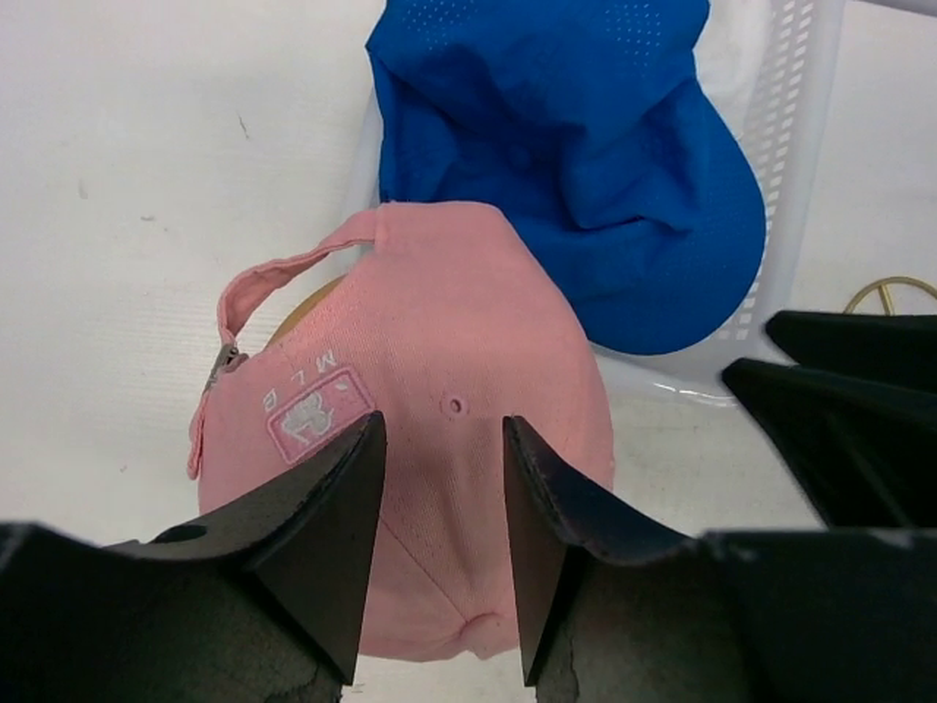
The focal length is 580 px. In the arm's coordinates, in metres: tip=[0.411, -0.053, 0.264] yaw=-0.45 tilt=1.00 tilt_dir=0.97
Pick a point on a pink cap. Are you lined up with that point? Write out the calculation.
Pink cap: at (447, 333)
Where the gripper would land if lowered straight down: (434, 423)
Gap right in the image ≈ 0.005 m
Gap up in the image ≈ 0.027 m
Image right, in the arm's axes = (cos(yaw), sin(yaw)) = (cos(-0.45), sin(-0.45)) = (0.900, -0.435)
Image up, in the arm's axes = (-sin(yaw), cos(yaw)) = (0.435, 0.900)
Move = gap right * image right + gap up * image up = 0.005 * (0.900, -0.435) + 0.027 * (0.435, 0.900) = (0.016, 0.022) m
Goal = tip + move = (0.411, -0.053) + (0.016, 0.022) = (0.427, -0.031) m
Length of the move = sqrt(0.016^2 + 0.022^2) = 0.027 m
Lined up (within 0.02 m)? 0.027 >= 0.02, so no
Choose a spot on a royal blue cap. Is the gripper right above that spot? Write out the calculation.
Royal blue cap: at (561, 113)
Where the gripper would land if lowered straight down: (434, 423)
Gap right in the image ≈ 0.061 m
Gap up in the image ≈ 0.128 m
Image right, in the arm's axes = (cos(yaw), sin(yaw)) = (cos(-0.45), sin(-0.45)) = (0.900, -0.435)
Image up, in the arm's axes = (-sin(yaw), cos(yaw)) = (0.435, 0.900)
Move = gap right * image right + gap up * image up = 0.061 * (0.900, -0.435) + 0.128 * (0.435, 0.900) = (0.111, 0.089) m
Goal = tip + move = (0.411, -0.053) + (0.111, 0.089) = (0.522, 0.036) m
Length of the move = sqrt(0.111^2 + 0.089^2) = 0.142 m
Lined up (within 0.02 m)? 0.142 >= 0.02, so no
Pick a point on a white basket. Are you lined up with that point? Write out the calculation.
White basket: at (785, 113)
Where the gripper would land if lowered straight down: (434, 423)
Gap right in the image ≈ 0.254 m
Gap up in the image ≈ 0.200 m
Image right, in the arm's axes = (cos(yaw), sin(yaw)) = (cos(-0.45), sin(-0.45)) = (0.900, -0.435)
Image up, in the arm's axes = (-sin(yaw), cos(yaw)) = (0.435, 0.900)
Move = gap right * image right + gap up * image up = 0.254 * (0.900, -0.435) + 0.200 * (0.435, 0.900) = (0.316, 0.070) m
Goal = tip + move = (0.411, -0.053) + (0.316, 0.070) = (0.727, 0.017) m
Length of the move = sqrt(0.316^2 + 0.070^2) = 0.324 m
Lined up (within 0.02 m)? 0.324 >= 0.02, so no
